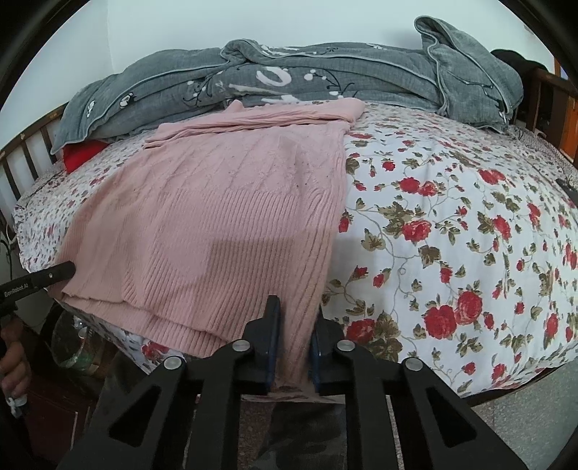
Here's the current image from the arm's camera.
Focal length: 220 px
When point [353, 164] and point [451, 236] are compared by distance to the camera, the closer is point [451, 236].
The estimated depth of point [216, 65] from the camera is 19.0 inches.
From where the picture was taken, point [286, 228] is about 5.3 inches away.
